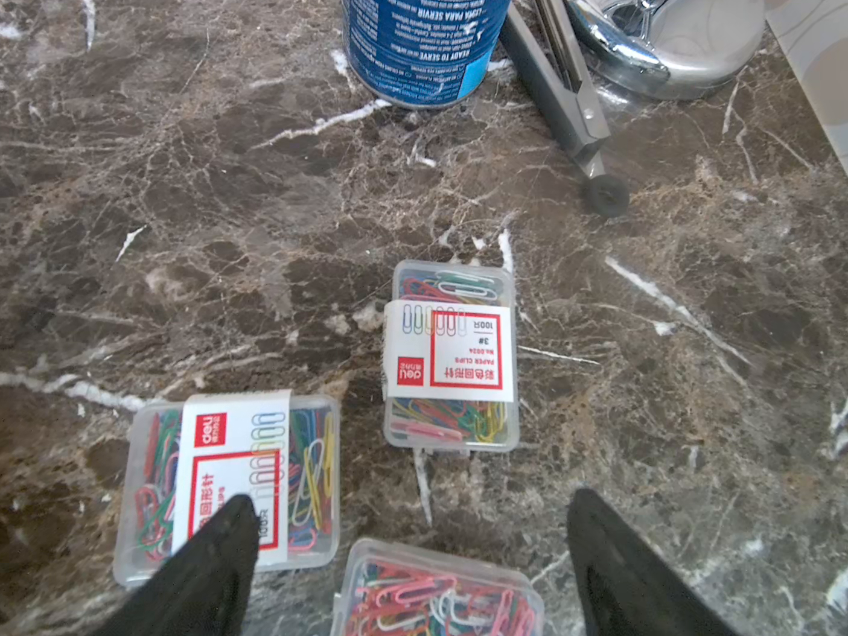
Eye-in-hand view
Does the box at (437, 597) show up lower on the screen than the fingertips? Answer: yes
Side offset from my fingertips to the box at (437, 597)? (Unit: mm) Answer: right 7
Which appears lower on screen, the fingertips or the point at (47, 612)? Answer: the point at (47, 612)
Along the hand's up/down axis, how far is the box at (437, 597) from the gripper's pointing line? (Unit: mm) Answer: down 62
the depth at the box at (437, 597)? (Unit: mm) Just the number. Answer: 137
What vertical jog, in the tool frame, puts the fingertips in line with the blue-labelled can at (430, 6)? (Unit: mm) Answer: up 109
